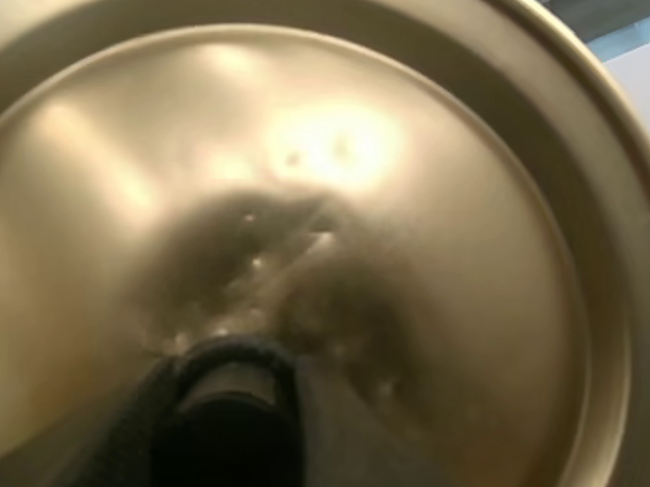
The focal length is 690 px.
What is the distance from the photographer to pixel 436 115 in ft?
0.43

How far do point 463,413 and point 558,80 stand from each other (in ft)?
0.22

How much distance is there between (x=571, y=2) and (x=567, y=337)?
4616 mm

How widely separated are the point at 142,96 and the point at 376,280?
56 mm

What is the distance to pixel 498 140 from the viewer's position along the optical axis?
132 mm

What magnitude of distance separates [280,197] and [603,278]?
6.5 centimetres

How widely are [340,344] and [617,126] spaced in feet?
0.22

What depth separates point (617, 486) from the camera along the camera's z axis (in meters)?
0.14

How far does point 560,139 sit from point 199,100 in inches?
2.65

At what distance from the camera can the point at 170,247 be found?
0.426 feet

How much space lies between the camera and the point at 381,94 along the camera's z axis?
13.0 cm

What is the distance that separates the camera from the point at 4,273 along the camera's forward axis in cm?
13.1

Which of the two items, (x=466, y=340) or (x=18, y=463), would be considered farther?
(x=466, y=340)

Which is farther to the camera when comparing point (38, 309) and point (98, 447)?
point (38, 309)

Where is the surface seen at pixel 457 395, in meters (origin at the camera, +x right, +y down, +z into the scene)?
(0.027, 0.031, 0.140)

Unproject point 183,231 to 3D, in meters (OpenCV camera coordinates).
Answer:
(-0.027, -0.002, 0.129)

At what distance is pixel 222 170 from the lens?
12.9cm

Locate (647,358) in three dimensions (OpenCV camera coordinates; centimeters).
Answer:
(6.3, 2.2, 13.4)

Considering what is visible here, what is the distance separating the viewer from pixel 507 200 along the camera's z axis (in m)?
0.13

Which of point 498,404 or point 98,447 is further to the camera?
point 498,404

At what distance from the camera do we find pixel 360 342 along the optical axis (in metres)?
0.14
